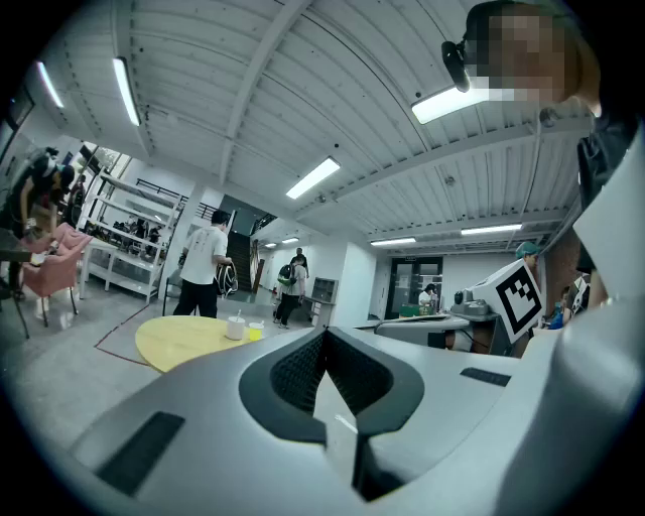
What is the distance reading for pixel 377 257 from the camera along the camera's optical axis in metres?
5.447

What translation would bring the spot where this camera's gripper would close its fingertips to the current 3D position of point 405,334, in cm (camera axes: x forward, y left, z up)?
(3.4, -8.1, -3.2)

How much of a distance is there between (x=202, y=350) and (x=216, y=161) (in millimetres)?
3616

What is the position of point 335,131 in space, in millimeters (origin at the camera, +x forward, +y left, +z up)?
(1671, -143, 1639)

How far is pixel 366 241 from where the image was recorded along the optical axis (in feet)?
15.746

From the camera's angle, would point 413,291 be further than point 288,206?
Yes

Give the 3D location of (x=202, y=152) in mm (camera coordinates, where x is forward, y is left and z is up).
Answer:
(2228, 2467, 2094)

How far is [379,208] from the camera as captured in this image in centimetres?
323.2

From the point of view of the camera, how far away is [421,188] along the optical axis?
229.5 cm

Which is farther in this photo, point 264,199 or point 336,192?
point 264,199

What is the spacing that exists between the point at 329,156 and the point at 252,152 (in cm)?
137.6

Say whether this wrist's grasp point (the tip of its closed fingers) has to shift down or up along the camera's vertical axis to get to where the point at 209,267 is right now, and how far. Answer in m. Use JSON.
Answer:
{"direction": "down", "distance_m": 0.071}

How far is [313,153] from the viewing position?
212.9cm

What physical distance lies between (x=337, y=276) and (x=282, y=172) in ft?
9.551

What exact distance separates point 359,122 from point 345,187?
4.370 ft

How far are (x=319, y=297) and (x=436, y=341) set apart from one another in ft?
14.093

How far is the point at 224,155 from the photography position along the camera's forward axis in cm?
204.1

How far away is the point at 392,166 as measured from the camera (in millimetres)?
1988

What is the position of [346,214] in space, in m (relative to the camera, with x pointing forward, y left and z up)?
(3.826, -0.568, 1.083)

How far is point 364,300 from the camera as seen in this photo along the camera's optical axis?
461.4 cm

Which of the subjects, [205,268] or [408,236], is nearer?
[205,268]

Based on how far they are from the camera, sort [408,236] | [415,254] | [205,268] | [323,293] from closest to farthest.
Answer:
[205,268]
[408,236]
[323,293]
[415,254]

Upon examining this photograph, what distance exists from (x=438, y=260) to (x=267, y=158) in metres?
5.769

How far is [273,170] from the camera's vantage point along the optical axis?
2683 mm

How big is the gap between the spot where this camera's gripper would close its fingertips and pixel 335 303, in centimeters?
404.3

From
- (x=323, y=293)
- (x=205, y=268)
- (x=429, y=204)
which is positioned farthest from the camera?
(x=323, y=293)

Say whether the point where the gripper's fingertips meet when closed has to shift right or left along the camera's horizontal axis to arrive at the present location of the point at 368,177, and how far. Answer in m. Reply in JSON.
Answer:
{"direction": "right", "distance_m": 0.734}
